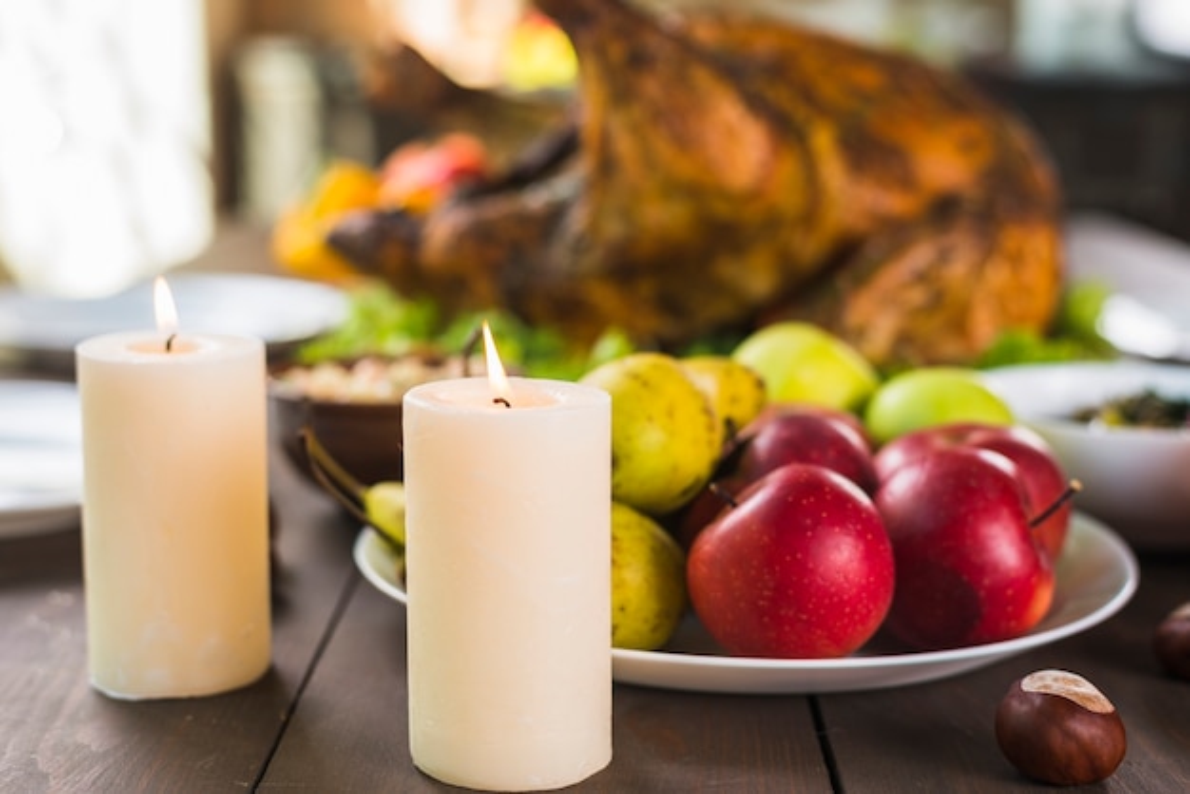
- the dark bowl with food @ (352, 409) to the white plate @ (869, 669) dist: 301 millimetres.
- distance camera to the point at (295, 567): 1014 millimetres.
- the white plate @ (869, 669) distance from viewpoint: 828 millimetres.
- depth at the white pillar candle @ (510, 580): 757 millimetres.
- distance camera to the dark bowl with food @ (352, 409): 1039 millimetres.
- the red apple @ (793, 567) observed depth: 827 millimetres.
